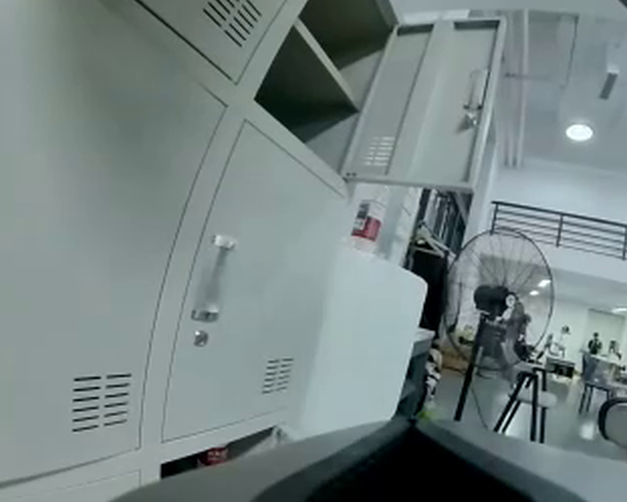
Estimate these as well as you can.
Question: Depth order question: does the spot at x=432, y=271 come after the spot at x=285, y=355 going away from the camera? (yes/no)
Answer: yes

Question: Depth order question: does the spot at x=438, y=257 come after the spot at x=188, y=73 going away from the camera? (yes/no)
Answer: yes

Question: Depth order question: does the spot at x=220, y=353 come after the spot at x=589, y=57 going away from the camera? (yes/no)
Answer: no

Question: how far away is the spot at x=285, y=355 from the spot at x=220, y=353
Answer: Straight line: 0.14 m.

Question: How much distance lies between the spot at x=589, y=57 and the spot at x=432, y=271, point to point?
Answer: My estimate is 3.98 m.

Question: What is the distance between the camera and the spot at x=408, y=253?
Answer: I'd estimate 2.03 m.

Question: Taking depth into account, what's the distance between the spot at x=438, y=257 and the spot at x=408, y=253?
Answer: Around 0.22 m.

